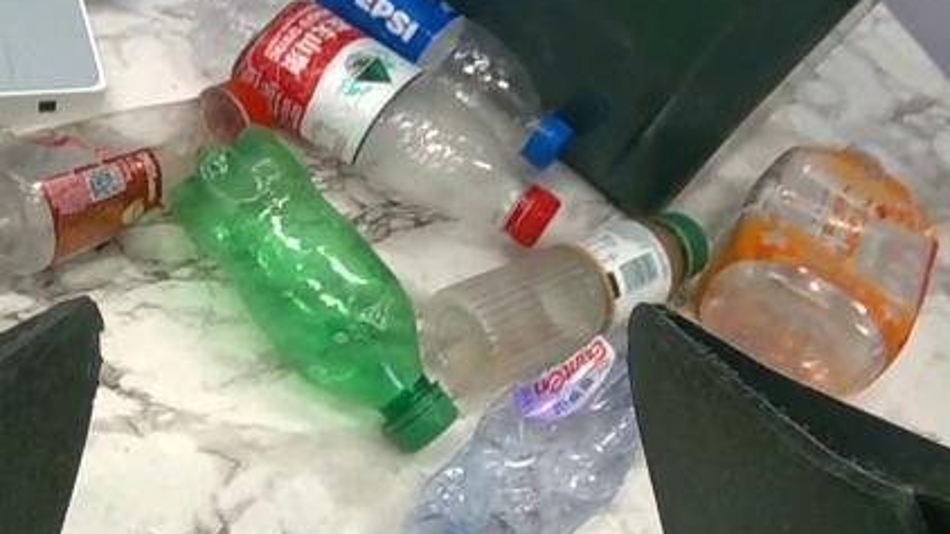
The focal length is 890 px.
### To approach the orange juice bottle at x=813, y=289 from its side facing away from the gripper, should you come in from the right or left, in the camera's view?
right

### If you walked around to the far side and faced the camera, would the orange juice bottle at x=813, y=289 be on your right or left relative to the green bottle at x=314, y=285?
left

